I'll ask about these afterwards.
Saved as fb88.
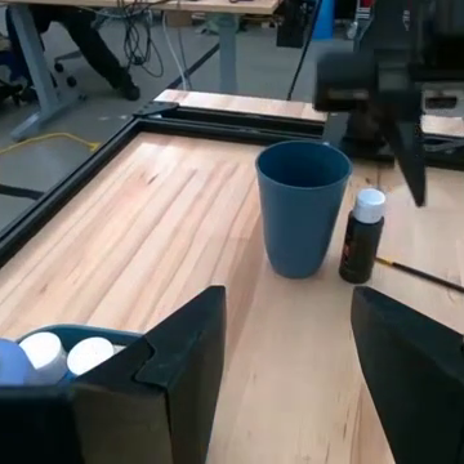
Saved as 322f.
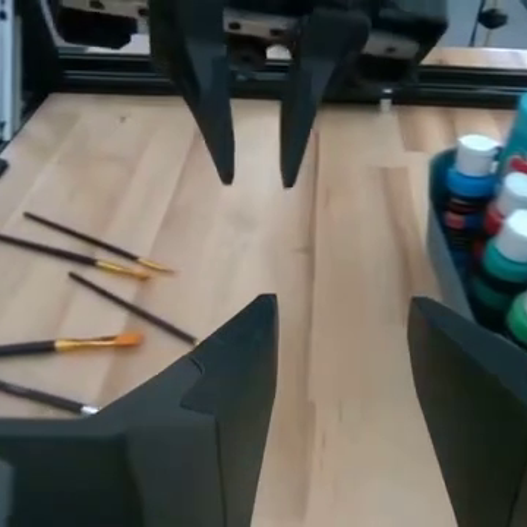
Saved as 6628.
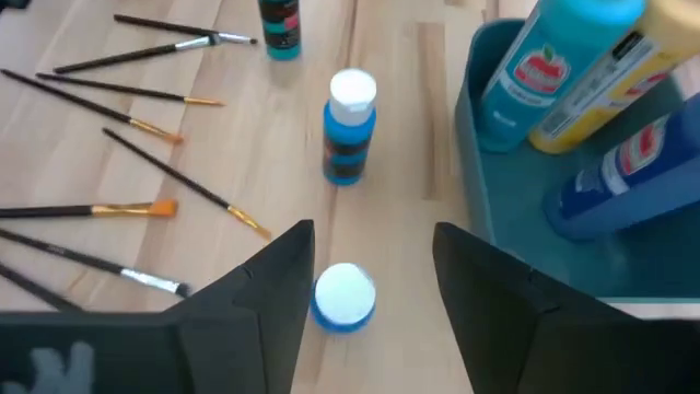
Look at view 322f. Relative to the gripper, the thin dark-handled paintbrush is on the left.
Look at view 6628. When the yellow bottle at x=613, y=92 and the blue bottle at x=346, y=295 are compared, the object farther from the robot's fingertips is the yellow bottle.
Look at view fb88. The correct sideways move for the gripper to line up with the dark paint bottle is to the right.
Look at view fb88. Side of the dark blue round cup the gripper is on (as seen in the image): left
